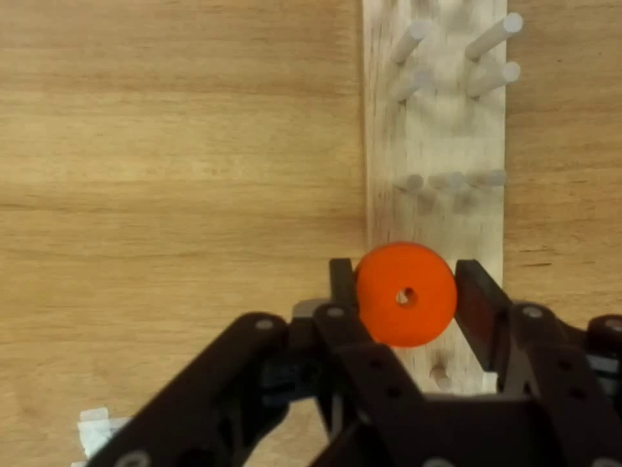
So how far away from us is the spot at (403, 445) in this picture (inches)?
2.9 inches.
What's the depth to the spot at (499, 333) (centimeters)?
13.0 centimeters.
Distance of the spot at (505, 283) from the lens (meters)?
0.203 meters.
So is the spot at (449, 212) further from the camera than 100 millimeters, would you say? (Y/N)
Y.
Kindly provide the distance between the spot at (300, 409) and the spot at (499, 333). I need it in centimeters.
11.3 centimeters.
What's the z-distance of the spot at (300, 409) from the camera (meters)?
0.213 meters.
